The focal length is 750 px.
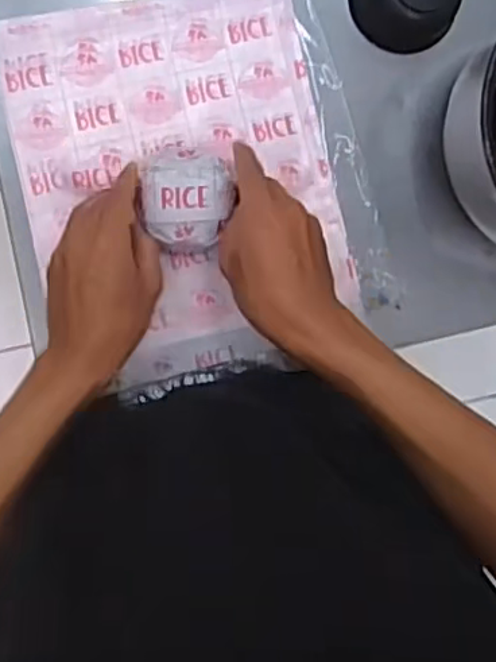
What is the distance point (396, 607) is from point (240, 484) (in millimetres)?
121

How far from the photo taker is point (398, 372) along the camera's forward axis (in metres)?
0.49

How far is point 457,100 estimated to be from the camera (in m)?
0.61

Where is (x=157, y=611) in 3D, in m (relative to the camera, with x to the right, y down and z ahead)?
(-0.062, 0.177, 0.530)

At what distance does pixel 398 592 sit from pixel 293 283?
20.0cm

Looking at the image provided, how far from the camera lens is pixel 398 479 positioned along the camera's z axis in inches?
20.61

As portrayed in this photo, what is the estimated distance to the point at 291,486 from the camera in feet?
1.78

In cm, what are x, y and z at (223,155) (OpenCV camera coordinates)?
(-1.9, -13.8, 57.2)

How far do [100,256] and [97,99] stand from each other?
154 millimetres

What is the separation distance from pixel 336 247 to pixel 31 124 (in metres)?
0.27

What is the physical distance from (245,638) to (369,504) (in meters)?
0.12

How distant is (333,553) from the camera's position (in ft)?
1.74

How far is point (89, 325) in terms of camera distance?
509 mm

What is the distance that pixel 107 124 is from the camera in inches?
23.01

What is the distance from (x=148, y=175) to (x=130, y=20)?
0.445ft

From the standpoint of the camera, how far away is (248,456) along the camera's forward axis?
55.1cm

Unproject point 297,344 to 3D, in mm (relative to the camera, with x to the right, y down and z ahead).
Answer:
(31, 5, 507)

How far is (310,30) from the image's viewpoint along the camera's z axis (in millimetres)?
602
